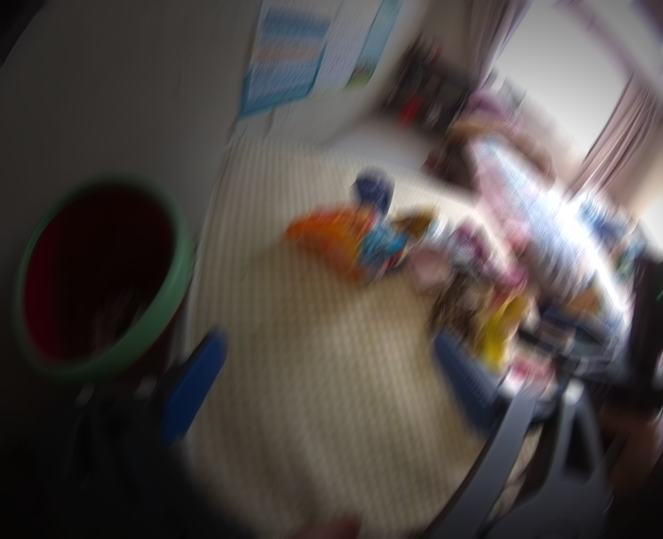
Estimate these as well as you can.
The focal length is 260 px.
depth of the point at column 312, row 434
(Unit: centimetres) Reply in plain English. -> Maybe 17.7 cm.
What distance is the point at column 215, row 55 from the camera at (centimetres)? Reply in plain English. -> I'd say 34.4 cm.
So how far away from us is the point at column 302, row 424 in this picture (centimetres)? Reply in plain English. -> Its depth is about 18.1 cm.
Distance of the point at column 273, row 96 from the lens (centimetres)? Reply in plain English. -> Approximately 63.1 cm.
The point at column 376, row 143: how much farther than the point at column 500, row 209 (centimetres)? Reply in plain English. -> Roughly 102.6 cm farther from the camera.
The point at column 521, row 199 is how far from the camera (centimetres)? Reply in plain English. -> The camera is 57.1 cm from the point at column 521, row 199.
